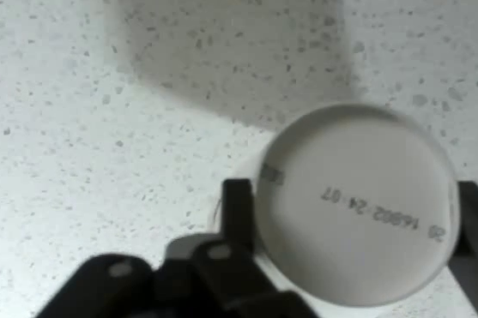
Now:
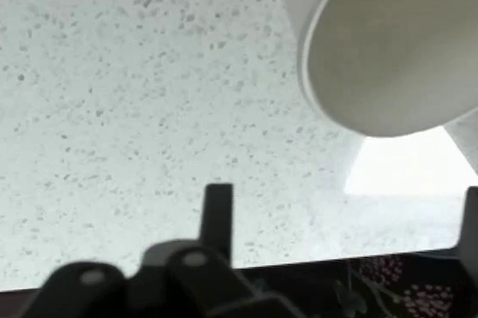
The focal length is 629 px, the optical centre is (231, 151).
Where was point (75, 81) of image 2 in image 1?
hidden
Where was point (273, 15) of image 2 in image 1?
hidden
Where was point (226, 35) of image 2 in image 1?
hidden
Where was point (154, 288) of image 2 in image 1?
on the gripper
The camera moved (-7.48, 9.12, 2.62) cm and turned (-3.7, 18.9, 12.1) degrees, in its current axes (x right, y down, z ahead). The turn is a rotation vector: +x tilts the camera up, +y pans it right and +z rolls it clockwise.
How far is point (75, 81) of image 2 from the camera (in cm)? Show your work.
Same point in image 1: hidden, so can't triangulate
Depth by eye ≈ 27.2 cm
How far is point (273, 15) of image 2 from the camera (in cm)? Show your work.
Same point in image 1: hidden, so can't triangulate
Depth by eye ≈ 27.3 cm
